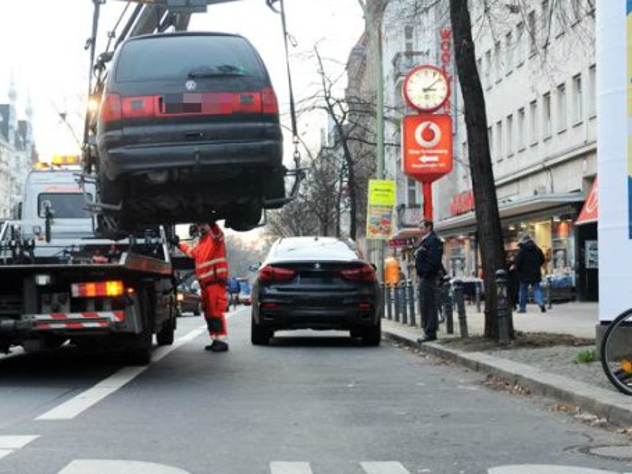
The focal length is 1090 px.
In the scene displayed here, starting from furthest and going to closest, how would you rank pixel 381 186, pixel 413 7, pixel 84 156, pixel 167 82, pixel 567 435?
pixel 381 186 → pixel 413 7 → pixel 84 156 → pixel 167 82 → pixel 567 435

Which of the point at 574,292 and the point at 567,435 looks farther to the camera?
the point at 574,292

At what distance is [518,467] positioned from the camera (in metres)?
5.96

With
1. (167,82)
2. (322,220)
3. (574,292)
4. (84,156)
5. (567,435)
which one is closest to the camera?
(567,435)

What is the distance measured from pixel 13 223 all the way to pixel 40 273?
13.5 feet

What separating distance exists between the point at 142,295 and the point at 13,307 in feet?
4.52

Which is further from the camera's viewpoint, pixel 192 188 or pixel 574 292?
pixel 574 292

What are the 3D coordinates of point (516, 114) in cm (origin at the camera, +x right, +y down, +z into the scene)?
(794, -485, 4384)

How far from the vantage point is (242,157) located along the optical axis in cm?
1041

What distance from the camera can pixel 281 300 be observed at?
52.2ft

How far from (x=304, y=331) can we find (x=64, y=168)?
8.69 m

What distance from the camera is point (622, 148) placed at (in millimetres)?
9661

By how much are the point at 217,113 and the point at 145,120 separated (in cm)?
69

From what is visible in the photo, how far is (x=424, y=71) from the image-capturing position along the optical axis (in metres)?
24.4

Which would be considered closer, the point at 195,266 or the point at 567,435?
the point at 567,435

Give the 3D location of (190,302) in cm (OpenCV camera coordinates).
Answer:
(-416, 217, 3622)

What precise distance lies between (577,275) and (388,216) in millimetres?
9837

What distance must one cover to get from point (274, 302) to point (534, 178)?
26.7m

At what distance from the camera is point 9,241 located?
43.7 feet

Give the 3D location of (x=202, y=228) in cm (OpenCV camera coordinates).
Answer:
(-152, -11, 1456)

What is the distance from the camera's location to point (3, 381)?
1073cm

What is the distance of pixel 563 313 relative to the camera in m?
24.8

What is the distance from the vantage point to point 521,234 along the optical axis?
140ft
